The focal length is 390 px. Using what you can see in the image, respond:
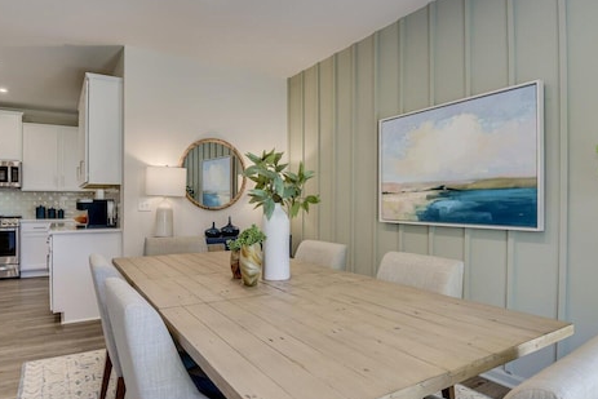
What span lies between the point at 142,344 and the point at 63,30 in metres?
3.39

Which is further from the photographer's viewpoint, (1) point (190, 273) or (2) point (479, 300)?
(2) point (479, 300)

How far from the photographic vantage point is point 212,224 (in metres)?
4.34

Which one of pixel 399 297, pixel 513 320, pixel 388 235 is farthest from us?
pixel 388 235

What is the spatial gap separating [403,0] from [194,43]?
194 cm

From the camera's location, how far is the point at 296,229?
4.66 metres

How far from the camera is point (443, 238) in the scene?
2928mm

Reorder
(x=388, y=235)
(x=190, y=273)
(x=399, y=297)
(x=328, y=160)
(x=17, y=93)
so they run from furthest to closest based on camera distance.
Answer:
(x=17, y=93) > (x=328, y=160) > (x=388, y=235) > (x=190, y=273) > (x=399, y=297)

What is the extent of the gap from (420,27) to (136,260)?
2734mm

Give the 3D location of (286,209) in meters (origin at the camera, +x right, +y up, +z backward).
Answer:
(-0.07, -0.05, -2.03)

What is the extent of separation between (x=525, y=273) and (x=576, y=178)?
636 millimetres

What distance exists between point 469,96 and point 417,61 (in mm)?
598

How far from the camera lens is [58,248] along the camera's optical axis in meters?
3.68

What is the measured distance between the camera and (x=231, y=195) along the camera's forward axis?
442cm

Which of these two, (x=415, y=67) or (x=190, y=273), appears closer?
(x=190, y=273)

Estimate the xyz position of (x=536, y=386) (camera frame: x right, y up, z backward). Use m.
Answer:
(0.36, -0.29, -0.61)

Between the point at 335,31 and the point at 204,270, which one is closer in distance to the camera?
the point at 204,270

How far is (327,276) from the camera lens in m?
2.07

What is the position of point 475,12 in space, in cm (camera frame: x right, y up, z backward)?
(121, 128, -270)

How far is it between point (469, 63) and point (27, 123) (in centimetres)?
650

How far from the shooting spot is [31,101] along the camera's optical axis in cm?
582

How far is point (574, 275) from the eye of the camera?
221 cm

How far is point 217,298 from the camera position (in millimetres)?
1611
